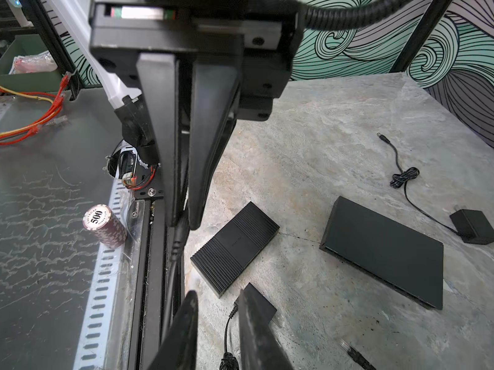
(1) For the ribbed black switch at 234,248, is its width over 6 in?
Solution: no
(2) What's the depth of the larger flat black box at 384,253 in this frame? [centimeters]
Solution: The depth is 32.2 cm.
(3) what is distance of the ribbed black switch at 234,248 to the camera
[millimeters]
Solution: Around 329 mm.
